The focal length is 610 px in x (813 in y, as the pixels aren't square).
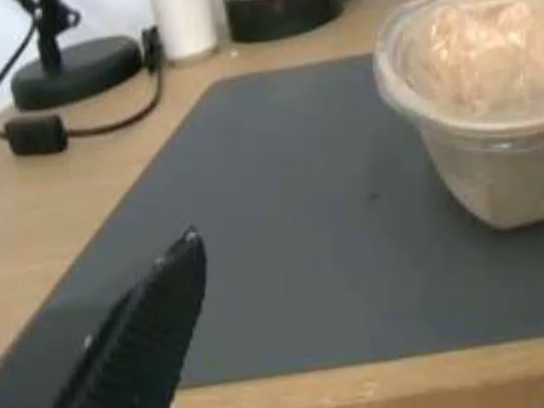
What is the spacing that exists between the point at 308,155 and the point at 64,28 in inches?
16.73

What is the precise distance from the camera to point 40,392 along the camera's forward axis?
0.267ft

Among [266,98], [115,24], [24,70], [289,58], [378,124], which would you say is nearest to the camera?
[378,124]

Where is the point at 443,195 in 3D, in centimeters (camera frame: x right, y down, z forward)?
(10.2, -0.3, 35.5)

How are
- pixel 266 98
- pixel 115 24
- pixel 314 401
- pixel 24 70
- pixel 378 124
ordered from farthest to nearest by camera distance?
pixel 115 24 → pixel 24 70 → pixel 266 98 → pixel 378 124 → pixel 314 401

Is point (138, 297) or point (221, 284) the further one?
point (221, 284)

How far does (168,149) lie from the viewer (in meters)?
0.530

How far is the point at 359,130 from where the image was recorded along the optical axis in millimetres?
462

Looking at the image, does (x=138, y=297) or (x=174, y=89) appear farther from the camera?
(x=174, y=89)

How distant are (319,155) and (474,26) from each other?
130 mm

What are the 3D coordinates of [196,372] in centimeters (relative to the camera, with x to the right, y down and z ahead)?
(-3.2, 5.6, 28.8)

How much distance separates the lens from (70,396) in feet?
0.268

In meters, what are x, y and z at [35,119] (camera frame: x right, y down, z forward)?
(-0.206, -0.058, 0.598)

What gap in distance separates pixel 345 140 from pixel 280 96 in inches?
5.29

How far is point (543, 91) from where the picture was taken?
0.356 metres

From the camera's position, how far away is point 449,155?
0.286 m

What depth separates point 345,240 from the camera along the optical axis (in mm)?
343

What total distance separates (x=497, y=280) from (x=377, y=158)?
5.92 inches

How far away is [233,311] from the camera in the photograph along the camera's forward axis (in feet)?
1.045

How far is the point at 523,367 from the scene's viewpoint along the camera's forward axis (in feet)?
0.758

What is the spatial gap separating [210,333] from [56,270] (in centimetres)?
14.2

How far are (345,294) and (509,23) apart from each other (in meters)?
0.202

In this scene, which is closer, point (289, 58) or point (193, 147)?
point (193, 147)
